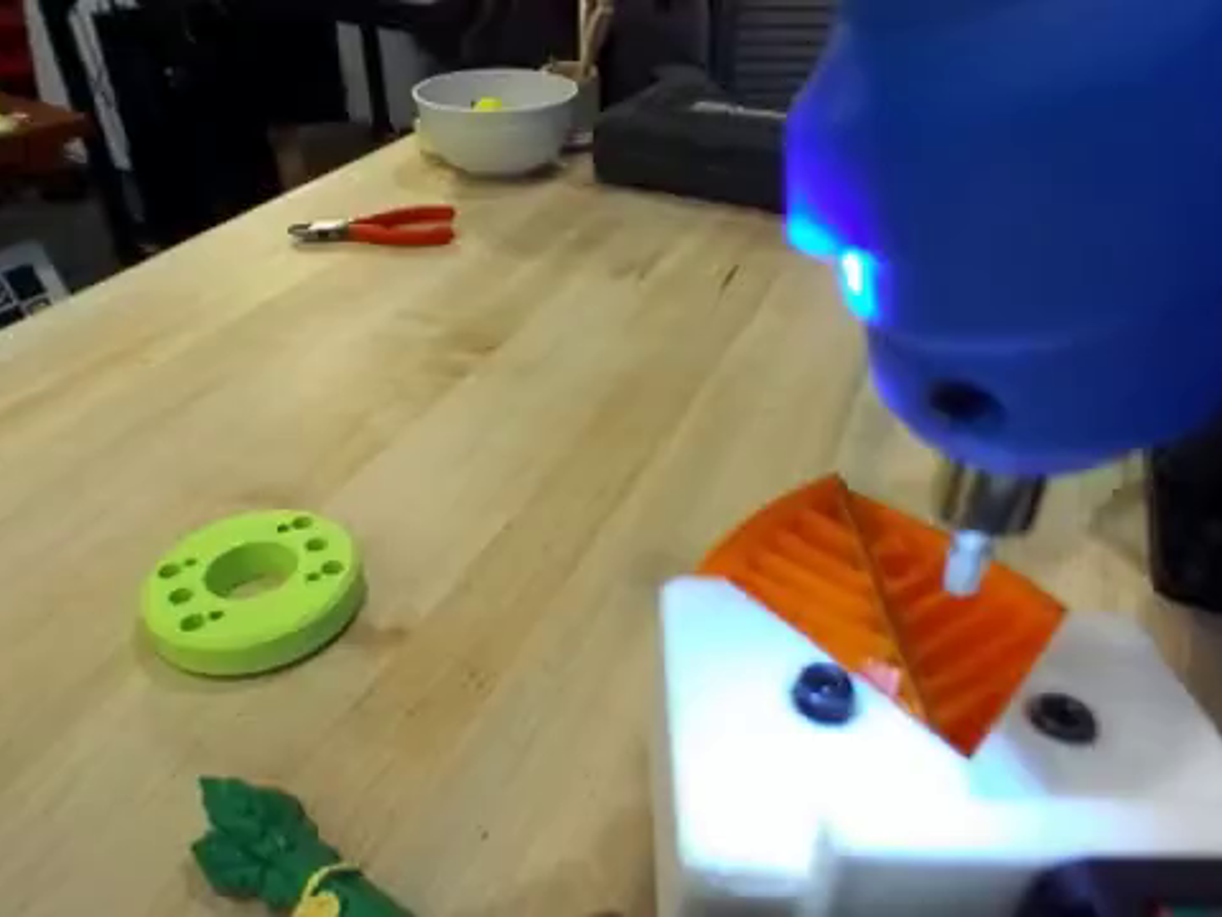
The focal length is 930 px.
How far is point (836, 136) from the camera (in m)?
0.077
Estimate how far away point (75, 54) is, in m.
2.236
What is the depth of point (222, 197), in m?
2.395
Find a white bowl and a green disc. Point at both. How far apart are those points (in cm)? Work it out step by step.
White bowl: pixel (502, 141), depth ≈ 82.1 cm
Green disc: pixel (253, 589), depth ≈ 40.9 cm
Difference in the image plane ≈ 34.8 cm
Depth difference = 82.1 − 40.9 = 41.2 cm
Total distance = √(difference in the image plane² + depth difference²) = √(34.8² + 41.2²) = 53.9 cm
